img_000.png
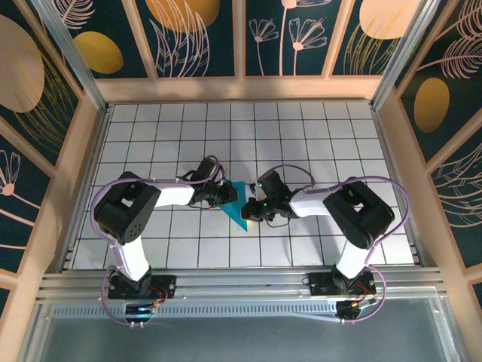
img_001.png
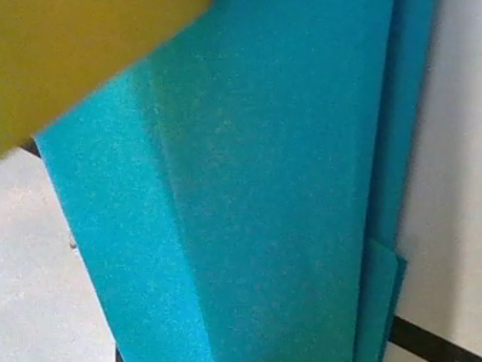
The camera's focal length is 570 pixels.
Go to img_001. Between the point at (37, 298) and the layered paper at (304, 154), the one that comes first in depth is the layered paper at (304, 154).
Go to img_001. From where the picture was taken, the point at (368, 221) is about seven centimetres away.
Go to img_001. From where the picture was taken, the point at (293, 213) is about eight centimetres away.
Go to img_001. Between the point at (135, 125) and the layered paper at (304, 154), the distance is four centimetres.
